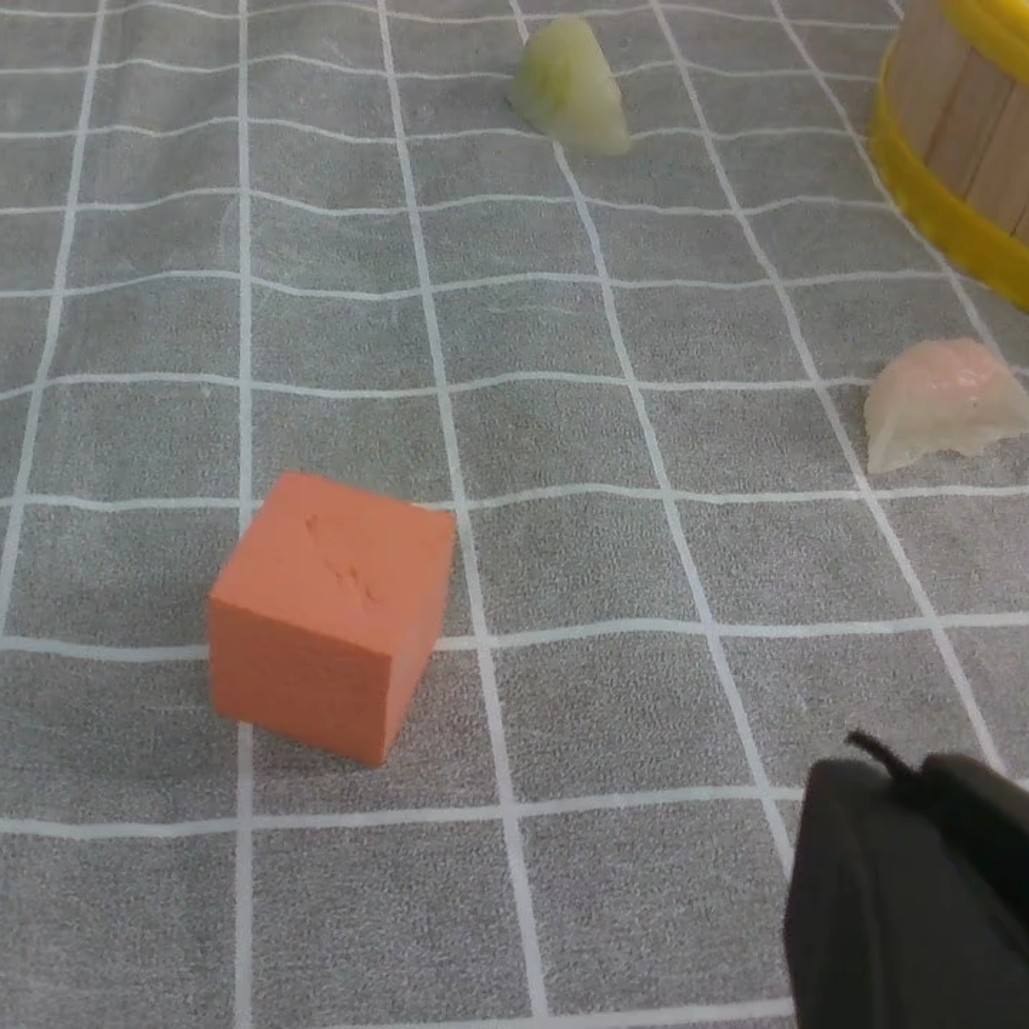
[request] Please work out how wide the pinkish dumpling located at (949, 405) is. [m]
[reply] Approximately 0.030 m
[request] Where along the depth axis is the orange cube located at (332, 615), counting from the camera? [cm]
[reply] Approximately 21.8 cm
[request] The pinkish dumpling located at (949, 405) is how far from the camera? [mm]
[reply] Approximately 320 mm
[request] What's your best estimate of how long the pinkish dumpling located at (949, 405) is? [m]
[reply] Approximately 0.042 m
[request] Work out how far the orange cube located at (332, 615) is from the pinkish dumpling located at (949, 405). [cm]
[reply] Approximately 18.5 cm
